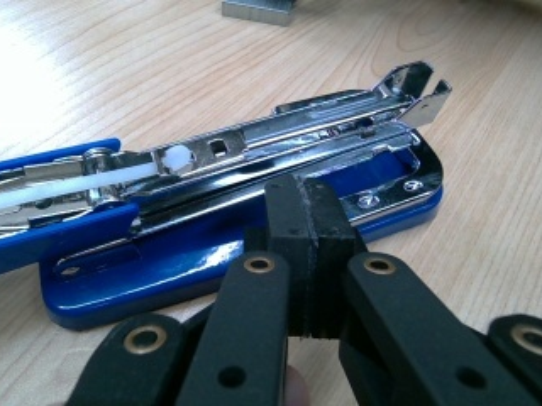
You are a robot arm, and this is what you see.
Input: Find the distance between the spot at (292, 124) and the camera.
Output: 115 mm.
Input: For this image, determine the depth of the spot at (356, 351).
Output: About 70 mm.
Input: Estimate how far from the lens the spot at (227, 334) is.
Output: 52 mm, roughly.
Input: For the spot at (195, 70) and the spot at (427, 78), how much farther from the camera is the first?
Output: Approximately 52 mm.
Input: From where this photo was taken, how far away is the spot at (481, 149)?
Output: Around 158 mm.
